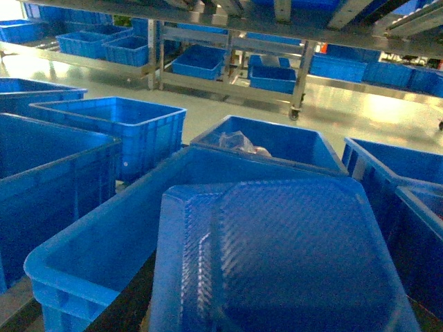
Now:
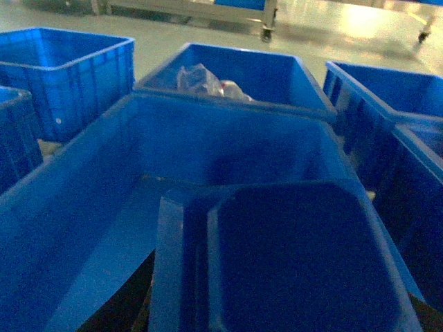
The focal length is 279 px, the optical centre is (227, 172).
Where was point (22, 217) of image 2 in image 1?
[124, 210]
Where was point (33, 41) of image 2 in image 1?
[110, 106]
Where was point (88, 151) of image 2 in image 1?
[160, 179]
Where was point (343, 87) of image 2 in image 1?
[359, 158]
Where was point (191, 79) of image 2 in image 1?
[230, 143]
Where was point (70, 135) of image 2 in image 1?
[131, 176]
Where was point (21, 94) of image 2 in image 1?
[115, 139]
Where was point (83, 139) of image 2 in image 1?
[159, 170]
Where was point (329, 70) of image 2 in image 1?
[347, 145]
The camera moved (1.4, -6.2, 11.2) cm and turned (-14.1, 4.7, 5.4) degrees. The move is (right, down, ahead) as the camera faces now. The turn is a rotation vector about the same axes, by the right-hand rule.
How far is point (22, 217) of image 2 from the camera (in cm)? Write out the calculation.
Match in image 1: (124, 210)
Lens distortion: small
Corrected for the turn = (124, 210) rotated by (14.1, -4.7, -5.4) degrees = (99, 152)
Disparity in x = 99 - 22 = 77 px
Pixels from centre = 99 - 227 = -128 px
Depth = (focal length × move right - pixels from centre × move ahead) / disparity = (279 × 1.4 - (-128) × 11.2) / 77 = (390.6 - (-1433.6)) / 77 = 1824.2 / 77 = 23.7 cm
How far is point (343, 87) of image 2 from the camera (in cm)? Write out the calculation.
Match in image 1: (359, 158)
Lens distortion: small
Corrected for the turn = (359, 158) rotated by (14.1, -4.7, -5.4) degrees = (332, 77)
Disparity in x = 332 - 343 = -11 px
Pixels from centre = 332 - 227 = 105 px
Depth = (focal length × move right - pixels from centre × move ahead) / disparity = (279 × 1.4 - 105 × 11.2) / (-11) = (390.6 - 1176) / (-11) = -785.4 / (-11) = 71.4 cm
